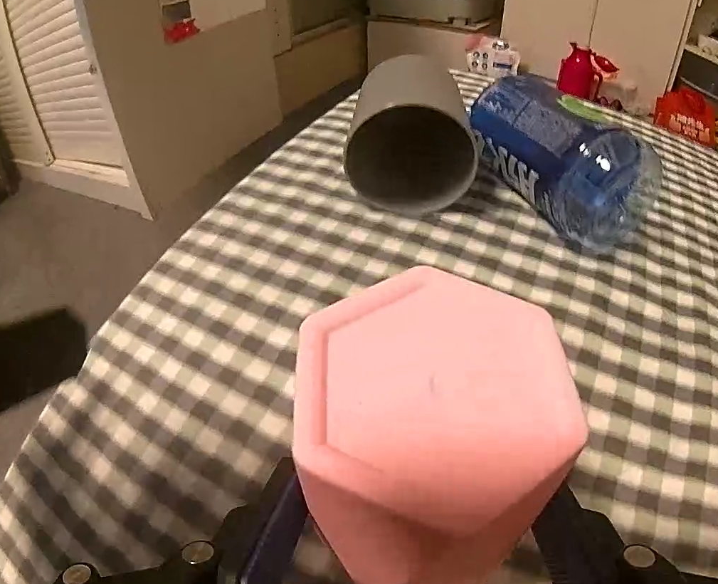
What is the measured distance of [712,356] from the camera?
0.167 meters

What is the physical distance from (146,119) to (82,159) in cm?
45.7

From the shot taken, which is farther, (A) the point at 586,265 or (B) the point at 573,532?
(A) the point at 586,265

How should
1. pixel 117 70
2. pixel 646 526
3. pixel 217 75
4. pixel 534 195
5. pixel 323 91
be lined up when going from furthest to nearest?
pixel 323 91, pixel 217 75, pixel 117 70, pixel 534 195, pixel 646 526

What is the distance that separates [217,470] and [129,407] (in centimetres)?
5.8

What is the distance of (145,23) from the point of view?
2.824 feet

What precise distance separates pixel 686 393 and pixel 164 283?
273mm

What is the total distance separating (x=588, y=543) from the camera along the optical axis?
6.8cm

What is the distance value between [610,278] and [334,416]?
0.652 feet

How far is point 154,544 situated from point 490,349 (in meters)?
0.148

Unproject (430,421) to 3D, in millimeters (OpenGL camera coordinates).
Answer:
(11, -20, -66)

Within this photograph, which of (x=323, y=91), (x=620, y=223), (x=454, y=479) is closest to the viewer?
(x=454, y=479)

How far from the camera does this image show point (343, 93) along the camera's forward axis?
167.1 centimetres

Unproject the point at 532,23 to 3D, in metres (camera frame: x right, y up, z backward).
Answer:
(0.628, 1.094, -1.410)

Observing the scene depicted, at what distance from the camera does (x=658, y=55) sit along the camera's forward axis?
1194 millimetres

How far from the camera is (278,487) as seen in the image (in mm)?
93

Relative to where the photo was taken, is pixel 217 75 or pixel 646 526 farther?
pixel 217 75

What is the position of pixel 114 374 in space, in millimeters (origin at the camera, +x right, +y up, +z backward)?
(-123, -36, -191)

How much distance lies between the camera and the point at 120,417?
0.572ft

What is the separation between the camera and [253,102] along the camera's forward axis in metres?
1.336

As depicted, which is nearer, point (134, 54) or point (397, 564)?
point (397, 564)

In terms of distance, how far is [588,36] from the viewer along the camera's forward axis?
131.5 centimetres

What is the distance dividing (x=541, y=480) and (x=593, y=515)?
0.031 m
